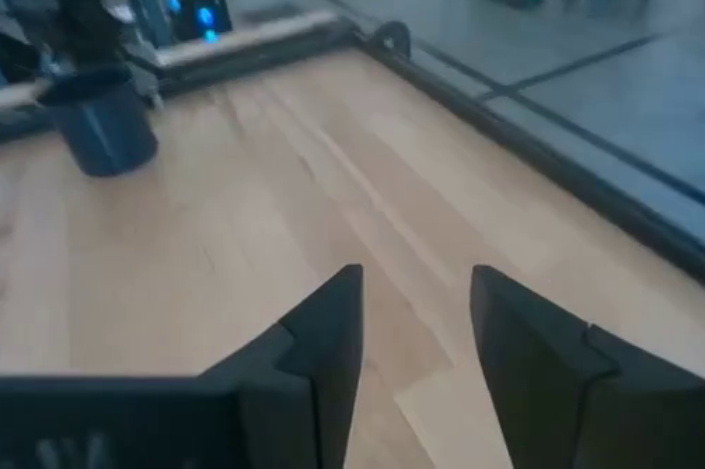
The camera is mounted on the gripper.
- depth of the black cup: 44.9 cm.
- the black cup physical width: 8.4 cm.
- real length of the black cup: 12.2 cm.
